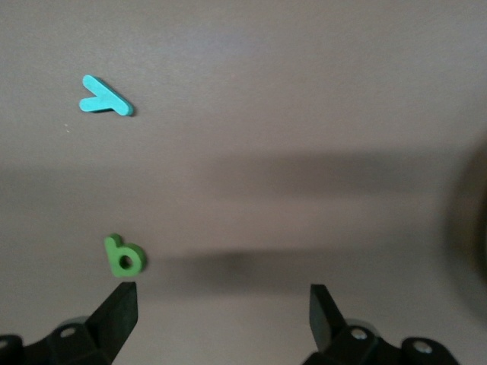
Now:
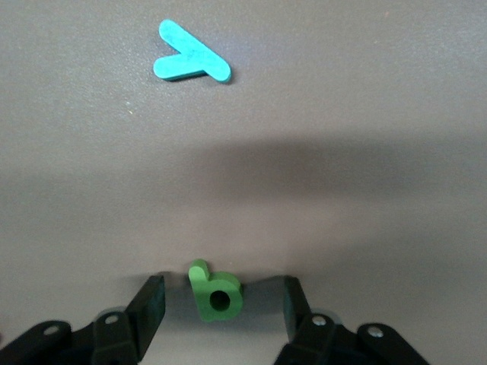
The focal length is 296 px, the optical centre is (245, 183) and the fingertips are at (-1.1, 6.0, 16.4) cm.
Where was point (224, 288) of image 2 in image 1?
[129, 253]
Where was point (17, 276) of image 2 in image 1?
out of view
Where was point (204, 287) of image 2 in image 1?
[114, 252]
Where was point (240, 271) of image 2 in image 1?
[145, 243]
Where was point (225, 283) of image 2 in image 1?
[129, 250]
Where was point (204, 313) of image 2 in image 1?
[115, 271]
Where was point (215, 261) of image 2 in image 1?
[127, 236]
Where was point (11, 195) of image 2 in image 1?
out of view
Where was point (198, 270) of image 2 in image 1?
[111, 240]
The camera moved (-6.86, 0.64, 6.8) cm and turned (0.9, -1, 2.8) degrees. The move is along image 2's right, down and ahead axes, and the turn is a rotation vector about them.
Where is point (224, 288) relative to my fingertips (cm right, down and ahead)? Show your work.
In image 1: (129, 253)
Lens distortion: small
Without the rotation = (129, 253) rotated by (-0.9, 1, -2.8) degrees = (138, 263)
Disparity in x = 138 - 224 = -86 px
Pixels from centre = 138 - 245 = -107 px
Depth = (focal length × move right - pixels from centre × move ahead) / disparity = (296 × (-6.86) - (-107) × 6.8) / (-86) = (-2030.56 - (-727.6)) / (-86) = -1302.96 / (-86) = 15.2 cm
Right of the camera = (x - centre x) × depth / focal length = (224 - 245) × 15.2 / 296 = -1.1 cm
Down from the camera = (y - centre y) × depth / focal length = (288 - 183) × 15.2 / 296 = 5.4 cm
Offset = (right, down, depth) - fingertips = (-1.1, 5.4, 15.2) - (-1.1, 6.0, 16.4) = (0.0, -0.6, -1.2) cm
Is that point where the fingertips would close? yes
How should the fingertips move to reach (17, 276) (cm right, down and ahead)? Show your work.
In image 1: out of view, so can't triangulate
Estimated depth ≈ 15.8 cm
Right of the camera = (x - centre x) × depth / focal length = (17 - 245) × 15.8 / 296 = -12.2 cm
Down from the camera = (y - centre y) × depth / focal length = (276 - 183) × 15.8 / 296 = 5.0 cm
Offset = (right, down, depth) - fingertips = (-12.2, 5.0, 15.8) - (-1.1, 6.0, 16.4) = (-11.1, -1.0, -0.6) cm
Is that point where the fingertips would close? no
